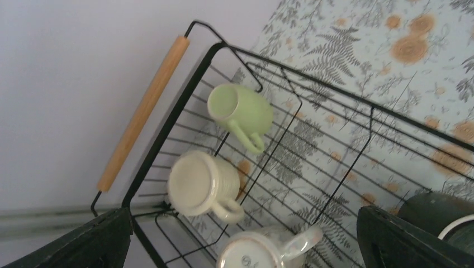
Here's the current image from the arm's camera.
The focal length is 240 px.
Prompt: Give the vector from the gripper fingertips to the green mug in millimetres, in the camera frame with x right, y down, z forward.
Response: 0, -69, 256

